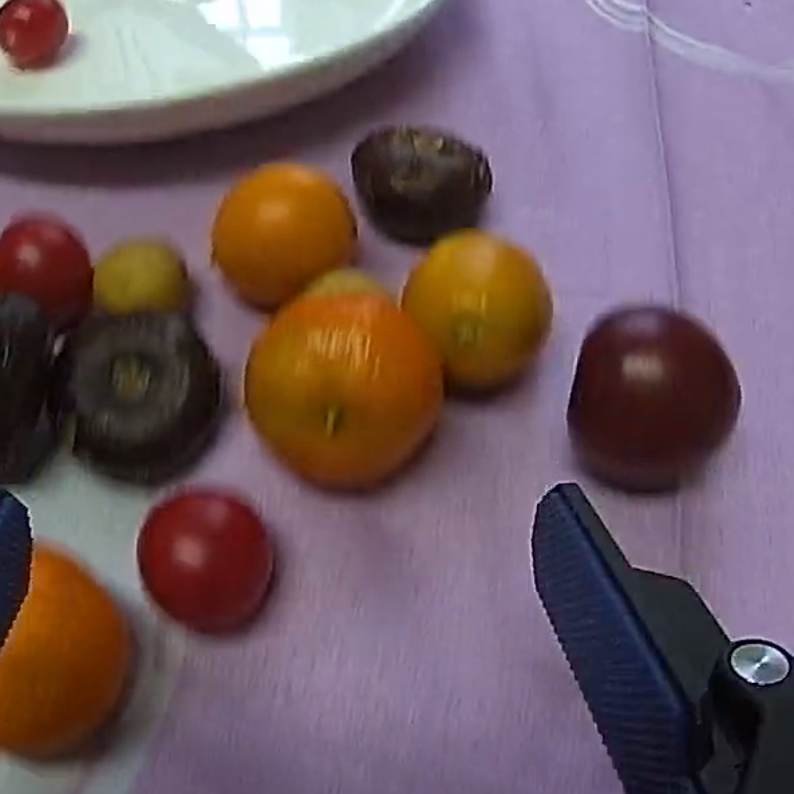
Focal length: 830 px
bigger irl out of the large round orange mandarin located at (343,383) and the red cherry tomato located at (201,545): the large round orange mandarin
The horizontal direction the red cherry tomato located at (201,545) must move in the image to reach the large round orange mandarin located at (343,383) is right.
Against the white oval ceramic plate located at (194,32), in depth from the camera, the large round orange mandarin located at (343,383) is closer.
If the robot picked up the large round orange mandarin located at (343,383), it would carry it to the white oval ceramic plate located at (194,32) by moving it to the left in the frame.
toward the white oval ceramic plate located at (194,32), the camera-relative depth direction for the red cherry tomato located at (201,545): farther
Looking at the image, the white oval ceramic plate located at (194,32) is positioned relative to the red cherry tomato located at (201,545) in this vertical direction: up.
